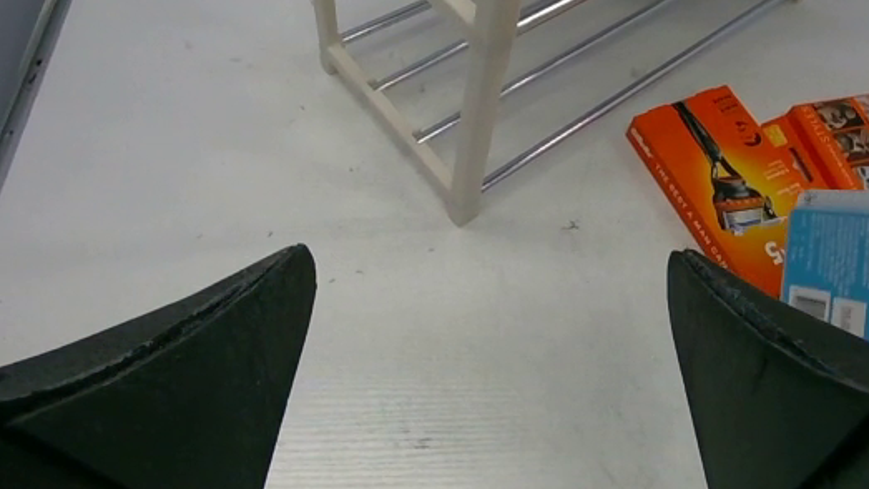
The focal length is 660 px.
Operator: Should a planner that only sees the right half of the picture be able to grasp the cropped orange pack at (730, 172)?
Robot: yes
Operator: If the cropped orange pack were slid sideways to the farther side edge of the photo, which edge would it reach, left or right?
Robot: left
